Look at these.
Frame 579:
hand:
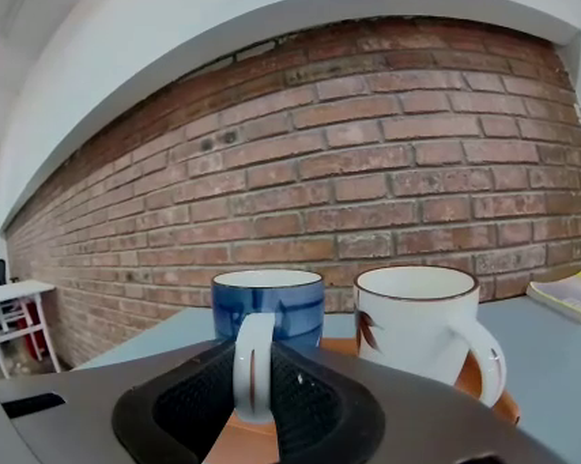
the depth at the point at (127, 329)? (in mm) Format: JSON {"result_mm": 586}
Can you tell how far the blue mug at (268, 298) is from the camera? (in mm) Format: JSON {"result_mm": 110}
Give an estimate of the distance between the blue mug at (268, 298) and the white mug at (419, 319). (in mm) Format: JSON {"result_mm": 77}
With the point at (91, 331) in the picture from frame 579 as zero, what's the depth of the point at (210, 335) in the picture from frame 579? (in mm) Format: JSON {"result_mm": -309}
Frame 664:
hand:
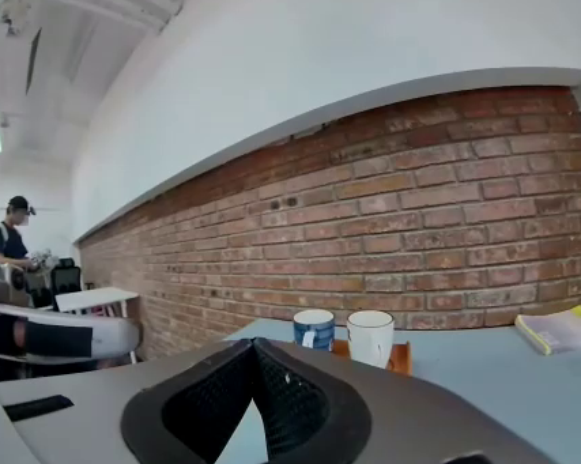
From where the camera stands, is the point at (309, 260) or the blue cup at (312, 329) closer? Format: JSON {"result": "blue cup at (312, 329)"}
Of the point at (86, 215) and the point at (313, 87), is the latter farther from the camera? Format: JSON {"result": false}
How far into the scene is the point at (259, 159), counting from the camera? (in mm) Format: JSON {"result_mm": 787}
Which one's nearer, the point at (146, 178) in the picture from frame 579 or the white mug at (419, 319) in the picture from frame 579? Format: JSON {"result": "white mug at (419, 319) in the picture from frame 579"}
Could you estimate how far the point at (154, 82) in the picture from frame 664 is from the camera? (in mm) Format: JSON {"result_mm": 982}
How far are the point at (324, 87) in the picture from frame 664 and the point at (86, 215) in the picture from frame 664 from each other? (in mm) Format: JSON {"result_mm": 2923}
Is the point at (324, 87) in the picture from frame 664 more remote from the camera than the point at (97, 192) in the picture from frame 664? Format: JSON {"result": false}
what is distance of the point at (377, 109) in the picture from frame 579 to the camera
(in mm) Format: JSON {"result_mm": 400}
